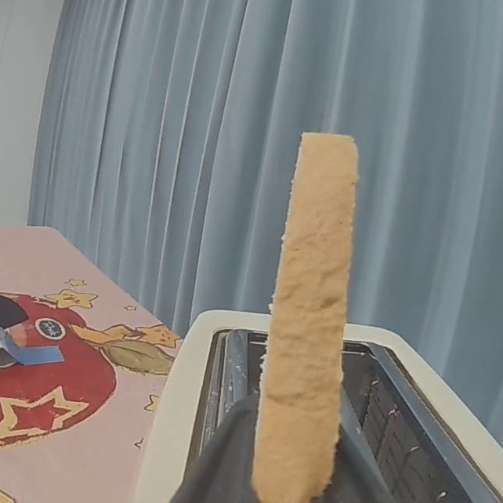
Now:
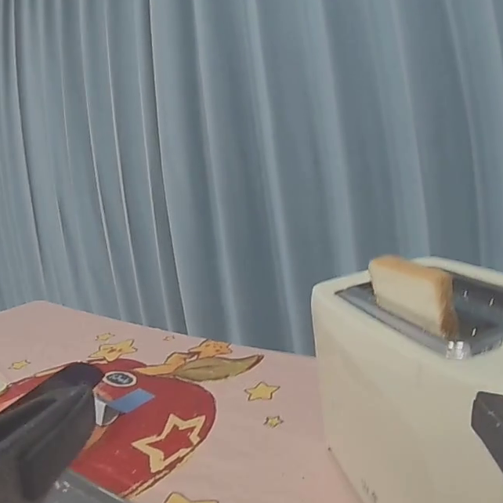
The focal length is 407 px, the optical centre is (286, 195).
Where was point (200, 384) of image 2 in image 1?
[115, 368]
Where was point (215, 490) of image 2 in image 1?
[24, 488]
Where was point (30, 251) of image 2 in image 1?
[86, 183]
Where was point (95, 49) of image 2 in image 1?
[195, 7]
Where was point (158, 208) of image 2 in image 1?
[204, 179]
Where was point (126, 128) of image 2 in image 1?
[199, 91]
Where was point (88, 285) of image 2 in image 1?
[124, 231]
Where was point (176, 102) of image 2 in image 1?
[251, 77]
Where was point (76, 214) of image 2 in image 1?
[134, 161]
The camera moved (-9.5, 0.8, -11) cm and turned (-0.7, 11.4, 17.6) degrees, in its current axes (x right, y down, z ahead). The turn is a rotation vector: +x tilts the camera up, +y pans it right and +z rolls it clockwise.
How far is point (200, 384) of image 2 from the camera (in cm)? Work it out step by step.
In image 1: (115, 368)
Lens distortion: too large to triangulate
Estimated depth: about 49.2 cm
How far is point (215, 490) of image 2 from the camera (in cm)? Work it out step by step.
In image 1: (24, 488)
Lens distortion: too large to triangulate
Estimated depth: about 30.0 cm
